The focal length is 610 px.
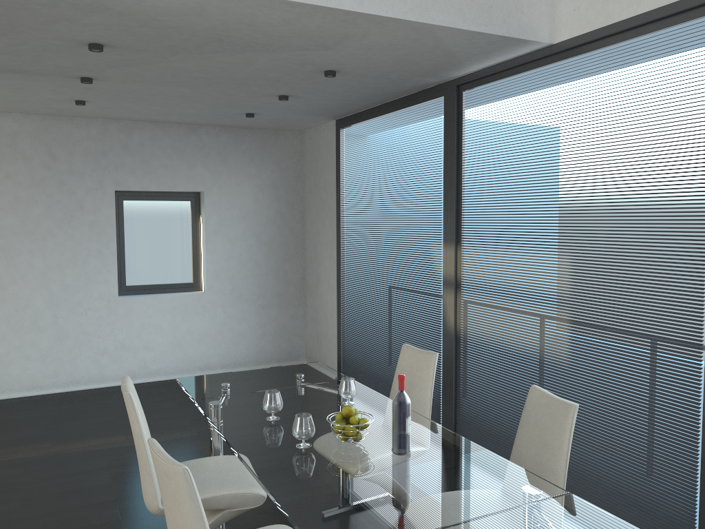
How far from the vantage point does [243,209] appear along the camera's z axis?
266 inches

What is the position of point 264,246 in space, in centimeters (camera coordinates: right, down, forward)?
(-100, -20, 690)

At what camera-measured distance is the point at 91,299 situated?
6.13 m

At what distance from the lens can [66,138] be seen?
594cm

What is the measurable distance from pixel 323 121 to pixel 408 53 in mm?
2670

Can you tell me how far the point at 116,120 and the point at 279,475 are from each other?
4913mm

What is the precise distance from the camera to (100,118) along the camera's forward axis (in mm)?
6028

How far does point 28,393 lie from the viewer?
19.4 feet

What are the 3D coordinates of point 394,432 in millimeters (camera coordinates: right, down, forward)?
(169, 681, 2481)

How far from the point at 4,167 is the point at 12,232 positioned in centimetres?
61

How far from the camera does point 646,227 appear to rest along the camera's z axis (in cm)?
303

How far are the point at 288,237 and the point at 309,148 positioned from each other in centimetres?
104

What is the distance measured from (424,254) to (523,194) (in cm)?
119

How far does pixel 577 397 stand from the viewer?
11.4ft

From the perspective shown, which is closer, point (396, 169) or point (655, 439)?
point (655, 439)

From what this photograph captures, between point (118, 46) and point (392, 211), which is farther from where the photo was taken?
point (392, 211)

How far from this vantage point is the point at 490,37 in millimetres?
3405

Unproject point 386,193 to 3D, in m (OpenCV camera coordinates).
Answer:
(0.30, -0.63, 5.37)

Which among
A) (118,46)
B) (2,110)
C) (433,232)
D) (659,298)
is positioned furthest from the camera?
(2,110)

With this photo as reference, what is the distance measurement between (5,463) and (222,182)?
3451mm

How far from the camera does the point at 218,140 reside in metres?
6.60

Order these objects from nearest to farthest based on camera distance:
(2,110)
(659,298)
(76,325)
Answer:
1. (659,298)
2. (2,110)
3. (76,325)

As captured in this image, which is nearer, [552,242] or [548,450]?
[548,450]
